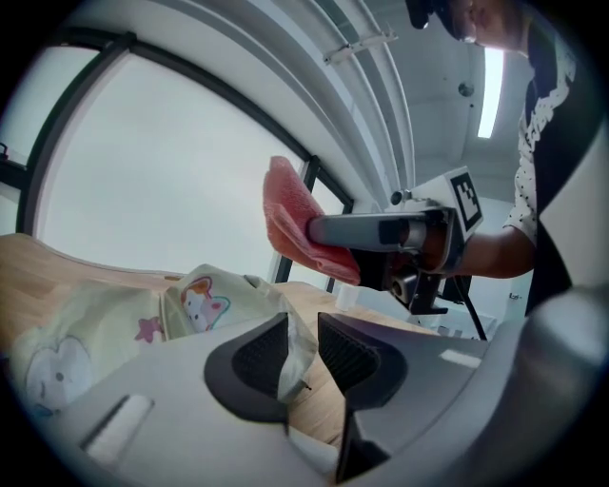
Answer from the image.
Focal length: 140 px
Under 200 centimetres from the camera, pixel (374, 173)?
Yes
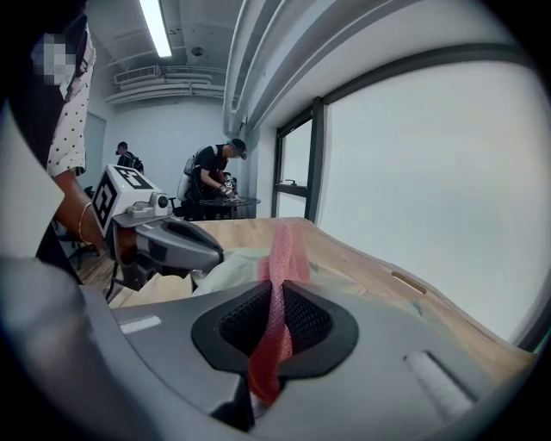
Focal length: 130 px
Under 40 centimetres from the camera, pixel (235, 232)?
No
